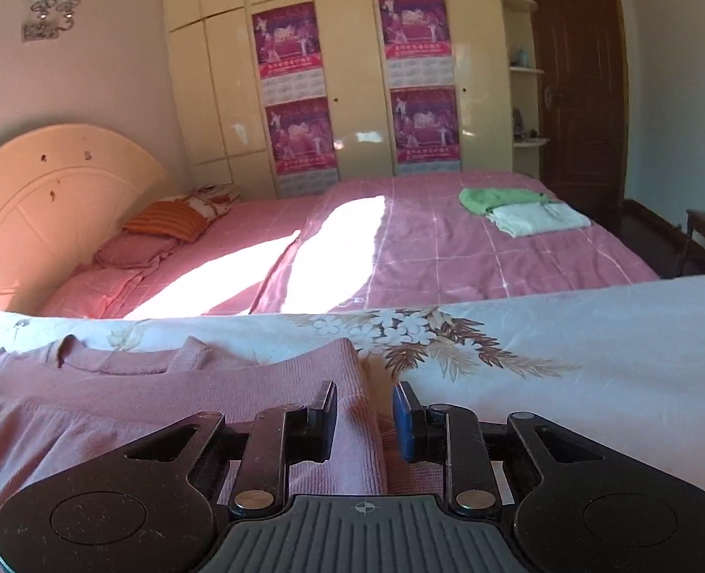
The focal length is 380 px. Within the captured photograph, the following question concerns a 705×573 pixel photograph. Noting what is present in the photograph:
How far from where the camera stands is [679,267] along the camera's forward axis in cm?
159.3

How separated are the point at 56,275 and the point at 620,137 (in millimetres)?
3563

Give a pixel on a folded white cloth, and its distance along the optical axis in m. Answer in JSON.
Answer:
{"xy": [537, 217], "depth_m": 0.996}

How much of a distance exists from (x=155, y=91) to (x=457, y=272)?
6.813ft

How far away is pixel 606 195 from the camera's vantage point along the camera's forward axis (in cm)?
243.5

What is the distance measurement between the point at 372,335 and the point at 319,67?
2.12 metres

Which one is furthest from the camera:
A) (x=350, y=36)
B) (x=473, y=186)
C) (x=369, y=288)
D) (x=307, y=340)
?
(x=350, y=36)

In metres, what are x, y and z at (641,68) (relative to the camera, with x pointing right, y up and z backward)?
(2.085, 1.637, -1.802)

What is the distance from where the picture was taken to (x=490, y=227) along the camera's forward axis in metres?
1.01

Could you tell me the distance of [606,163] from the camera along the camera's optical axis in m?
2.32

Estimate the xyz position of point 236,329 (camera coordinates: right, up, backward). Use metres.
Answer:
(-0.088, -0.032, -0.277)

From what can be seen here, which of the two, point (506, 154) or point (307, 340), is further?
point (506, 154)

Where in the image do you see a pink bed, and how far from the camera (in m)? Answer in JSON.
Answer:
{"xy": [441, 253], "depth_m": 0.911}

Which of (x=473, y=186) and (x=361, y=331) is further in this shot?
(x=473, y=186)

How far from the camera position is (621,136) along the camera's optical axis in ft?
7.23

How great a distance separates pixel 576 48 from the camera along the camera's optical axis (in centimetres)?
195.3

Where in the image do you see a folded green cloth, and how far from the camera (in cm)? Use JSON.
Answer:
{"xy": [496, 198], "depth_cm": 118.5}

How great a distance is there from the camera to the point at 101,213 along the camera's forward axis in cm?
142.4

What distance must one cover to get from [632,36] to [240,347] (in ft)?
10.57

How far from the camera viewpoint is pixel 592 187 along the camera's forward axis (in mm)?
2420

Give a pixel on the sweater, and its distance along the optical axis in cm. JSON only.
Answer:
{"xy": [112, 405], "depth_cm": 21.2}
